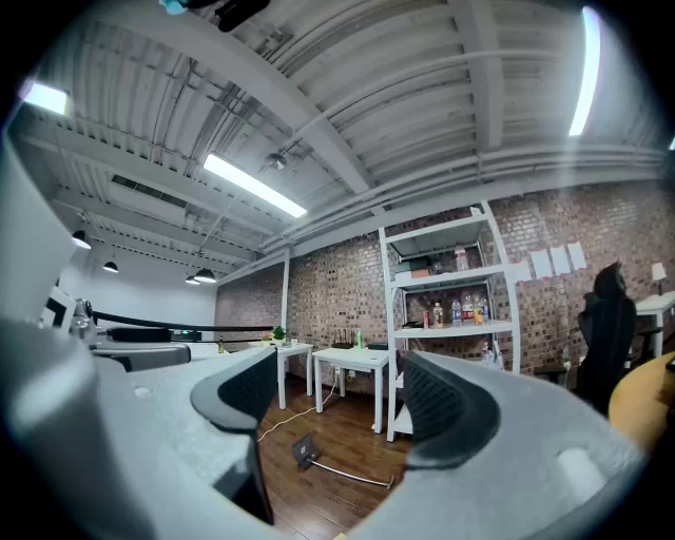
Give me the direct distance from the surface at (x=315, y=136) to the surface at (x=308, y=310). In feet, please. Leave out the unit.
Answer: 7.9
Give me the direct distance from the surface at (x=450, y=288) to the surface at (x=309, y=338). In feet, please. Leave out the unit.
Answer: 7.1
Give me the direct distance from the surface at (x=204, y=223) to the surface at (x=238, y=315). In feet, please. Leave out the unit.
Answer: 9.4
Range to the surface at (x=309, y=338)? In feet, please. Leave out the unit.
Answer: 8.3
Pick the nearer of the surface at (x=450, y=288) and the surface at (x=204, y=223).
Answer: surface at (x=450, y=288)
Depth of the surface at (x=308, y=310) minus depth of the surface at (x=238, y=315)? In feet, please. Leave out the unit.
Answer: -5.0
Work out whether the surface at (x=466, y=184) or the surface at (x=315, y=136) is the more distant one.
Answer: surface at (x=466, y=184)
